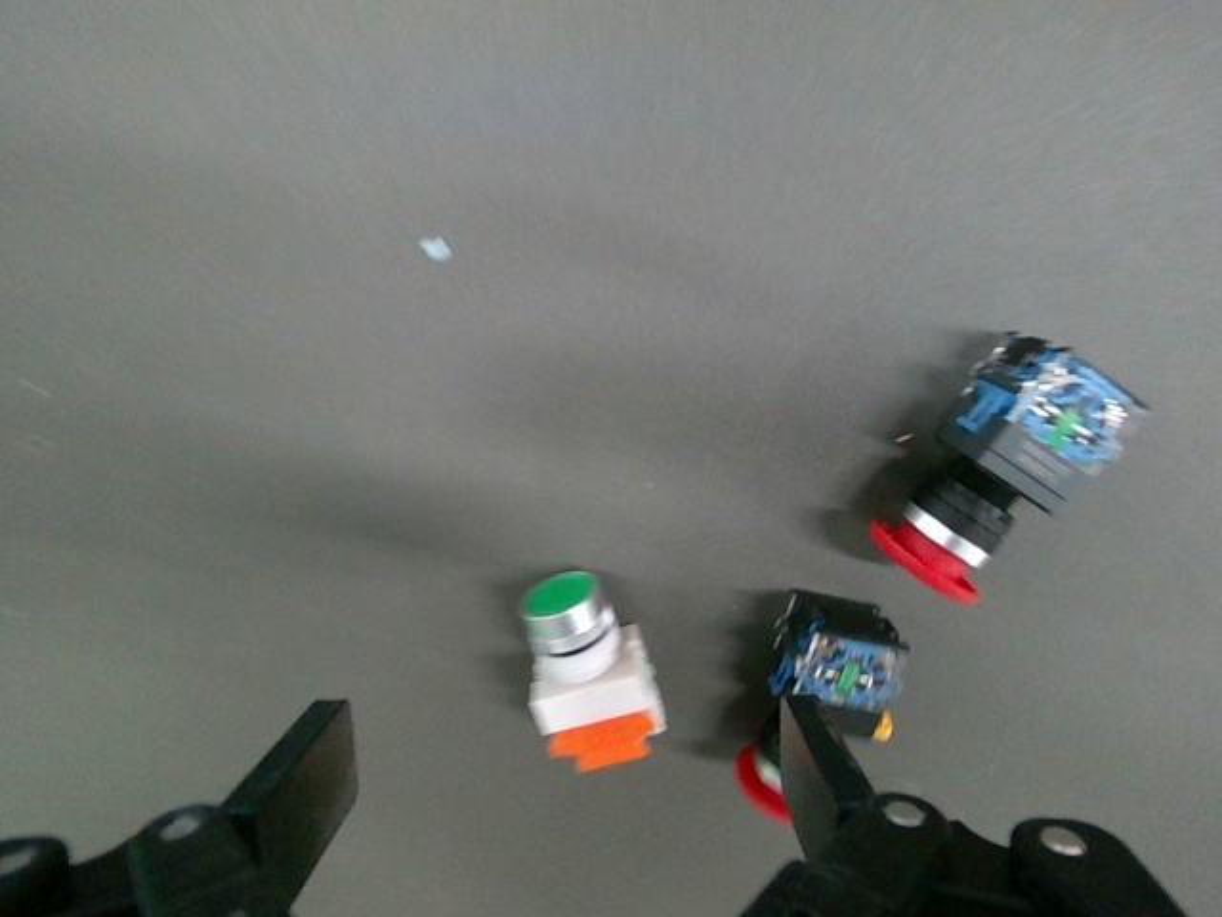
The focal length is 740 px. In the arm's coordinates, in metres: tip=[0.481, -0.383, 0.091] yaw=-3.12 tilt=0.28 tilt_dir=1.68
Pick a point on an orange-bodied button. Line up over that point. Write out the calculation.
Orange-bodied button: at (594, 660)
Spot straight below the gripper: (578, 548)
Error right in the picture ~ 0.004 m
Error up in the picture ~ -0.025 m
Picture right, in the arm's axes = (cos(yaw), sin(yaw)) = (cos(-3.12), sin(-3.12)) = (-1.000, -0.022)
Picture up, in the arm's axes = (-sin(yaw), cos(yaw)) = (0.022, -1.000)
Move = error right * picture right + error up * picture up = 0.004 * (-1.000, -0.022) + (-0.025) * (0.022, -1.000) = (-0.005, 0.025) m
Goal = tip + move = (0.481, -0.383) + (-0.005, 0.025) = (0.476, -0.358) m
Distance to move = sqrt((-0.005)**2 + 0.025**2) = 0.025 m
Lined up before moving (within 0.02 m)? 0.025 >= 0.02, so no
